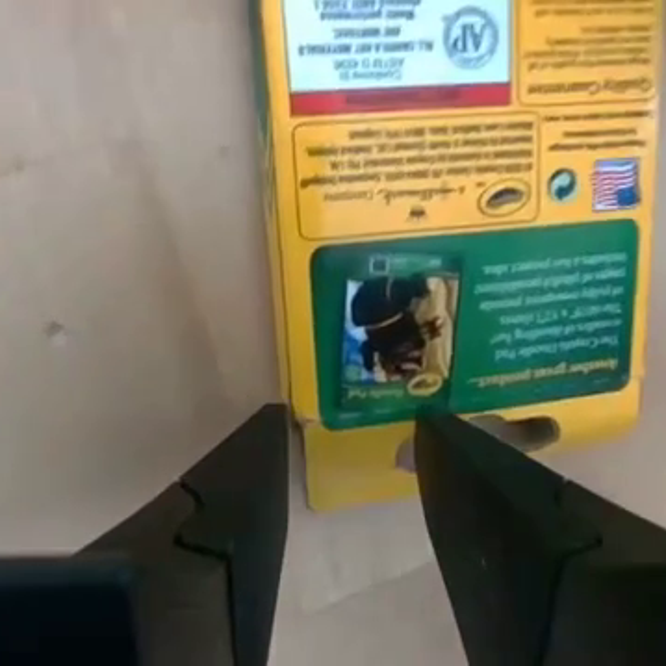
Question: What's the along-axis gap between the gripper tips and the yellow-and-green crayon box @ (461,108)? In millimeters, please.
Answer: 9

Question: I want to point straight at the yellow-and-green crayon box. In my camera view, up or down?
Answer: up

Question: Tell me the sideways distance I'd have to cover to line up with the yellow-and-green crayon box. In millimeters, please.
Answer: 15 right

